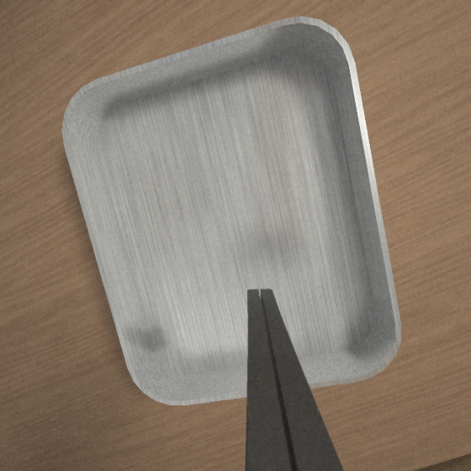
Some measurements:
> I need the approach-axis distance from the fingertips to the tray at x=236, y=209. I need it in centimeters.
The along-axis distance from the fingertips to the tray at x=236, y=209 works out to 11.0 centimeters.
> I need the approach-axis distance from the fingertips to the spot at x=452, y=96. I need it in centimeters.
The along-axis distance from the fingertips to the spot at x=452, y=96 works out to 11.4 centimeters.
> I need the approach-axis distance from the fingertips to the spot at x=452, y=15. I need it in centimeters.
The along-axis distance from the fingertips to the spot at x=452, y=15 works out to 12.7 centimeters.
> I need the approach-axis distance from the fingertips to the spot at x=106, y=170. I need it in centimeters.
The along-axis distance from the fingertips to the spot at x=106, y=170 works out to 13.1 centimeters.
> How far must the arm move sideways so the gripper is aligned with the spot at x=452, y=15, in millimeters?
The off-center distance of the spot at x=452, y=15 from the gripper centerline is 145 millimeters right.
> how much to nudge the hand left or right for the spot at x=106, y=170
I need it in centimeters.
Measured left/right from the fingertips, the spot at x=106, y=170 sits 11.7 centimeters left.
